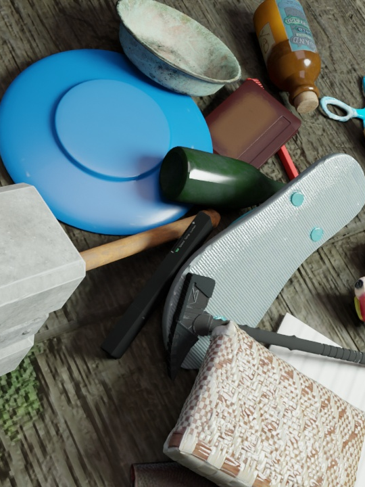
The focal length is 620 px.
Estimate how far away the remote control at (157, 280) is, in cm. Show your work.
Edges: (208, 214), (108, 355)
Real span across the view ≈ 15.6 cm
Span in the image = √((208 - 108)² + (355 - 214)²) = 173 px
Depth = focal length · real span / span in the image = 620 · 15.6 / 173 = 55.9 cm
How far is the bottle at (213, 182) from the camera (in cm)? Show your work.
Edges: (159, 171), (282, 187)
Real span across the view ≈ 13.3 cm
Span in the image = √((282 - 159)² + (187 - 171)²) = 124 px
Depth = focal length · real span / span in the image = 620 · 13.3 / 124 = 66.5 cm
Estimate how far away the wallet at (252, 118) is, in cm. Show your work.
Edges: (214, 153), (273, 97)
Real span across the view ≈ 9.5 cm
Span in the image = √((273 - 214)² + (153 - 97)²) = 81 px
Depth = focal length · real span / span in the image = 620 · 9.5 / 81 = 72.7 cm
